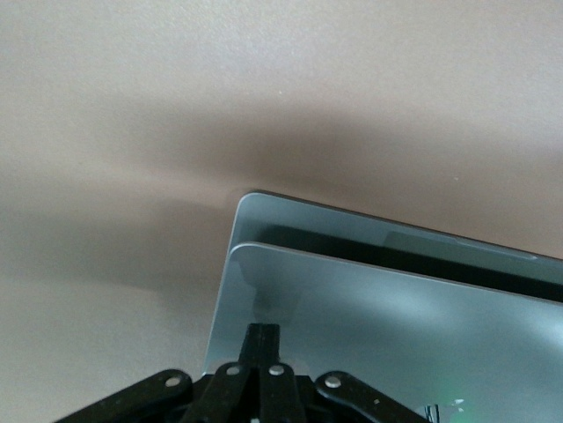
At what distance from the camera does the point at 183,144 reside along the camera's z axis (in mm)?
170

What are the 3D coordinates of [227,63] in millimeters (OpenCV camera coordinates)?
(-26, -70, 157)

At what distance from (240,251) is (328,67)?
9.8 centimetres

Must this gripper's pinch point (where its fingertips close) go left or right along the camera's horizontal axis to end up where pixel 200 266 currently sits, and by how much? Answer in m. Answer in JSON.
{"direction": "left", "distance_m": 0.039}

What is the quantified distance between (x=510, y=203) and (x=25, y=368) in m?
0.319

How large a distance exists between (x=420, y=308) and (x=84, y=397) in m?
0.231

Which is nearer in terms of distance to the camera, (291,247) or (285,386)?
(285,386)

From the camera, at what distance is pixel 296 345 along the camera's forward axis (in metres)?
0.202

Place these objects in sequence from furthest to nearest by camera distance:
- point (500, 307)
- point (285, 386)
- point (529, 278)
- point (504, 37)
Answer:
point (529, 278)
point (500, 307)
point (504, 37)
point (285, 386)

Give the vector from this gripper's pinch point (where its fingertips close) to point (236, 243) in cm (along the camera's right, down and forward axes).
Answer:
(-1.6, -4.7, 2.3)

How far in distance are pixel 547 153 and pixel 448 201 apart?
0.189 ft

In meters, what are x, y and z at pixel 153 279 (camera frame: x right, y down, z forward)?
(-0.077, 0.038, 0.200)

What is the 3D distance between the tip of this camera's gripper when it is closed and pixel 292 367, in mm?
59

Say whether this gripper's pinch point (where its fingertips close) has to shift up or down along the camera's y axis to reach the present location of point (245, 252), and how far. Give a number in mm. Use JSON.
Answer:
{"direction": "up", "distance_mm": 44}

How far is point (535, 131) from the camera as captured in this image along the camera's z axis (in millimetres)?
179

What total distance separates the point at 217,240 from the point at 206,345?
3.06 inches

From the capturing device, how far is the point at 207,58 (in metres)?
0.156

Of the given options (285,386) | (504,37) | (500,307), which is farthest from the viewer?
(500,307)

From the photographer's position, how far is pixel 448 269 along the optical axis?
7.94 inches

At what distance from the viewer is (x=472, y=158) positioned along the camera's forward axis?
0.598 ft

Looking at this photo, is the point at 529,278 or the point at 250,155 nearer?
the point at 250,155

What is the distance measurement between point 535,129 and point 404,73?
0.261 feet

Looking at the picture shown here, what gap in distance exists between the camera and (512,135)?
0.586ft

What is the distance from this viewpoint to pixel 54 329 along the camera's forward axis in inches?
8.26

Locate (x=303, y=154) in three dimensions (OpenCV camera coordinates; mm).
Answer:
(10, -31, 176)

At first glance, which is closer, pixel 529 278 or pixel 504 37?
pixel 504 37

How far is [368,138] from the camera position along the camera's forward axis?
175 mm
